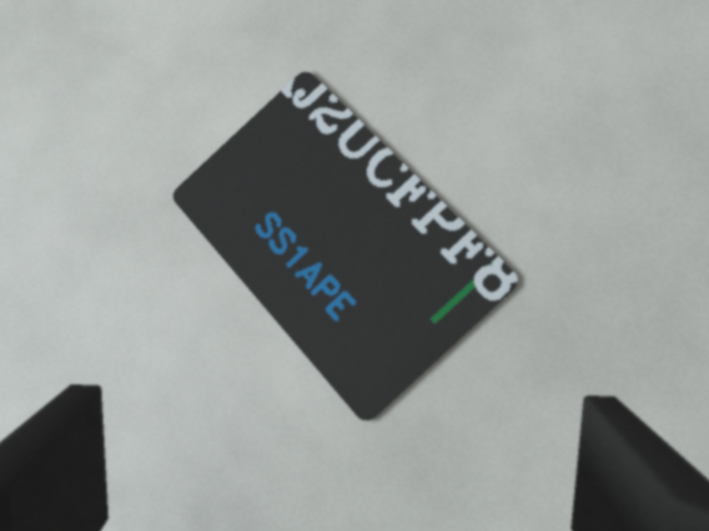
Question: What depth does the camera see the surface at [390, 322] at?
Answer: 173 mm

Question: Report the depth value at the card located at [342, 244].
Answer: 180 mm

Question: Check if the surface at [548, 491] is closer to camera than the surface at [53, 208].
Answer: Yes

Question: Depth-wise, which is further back, the surface at [689, 408] or the surface at [406, 72]?
Answer: The surface at [406, 72]

Question: What's the distance from my viewpoint to the surface at [367, 309]?
Answer: 175 mm

Question: Give an estimate of the distance between the card located at [342, 244] and the surface at [390, 322].
Answer: 24 mm

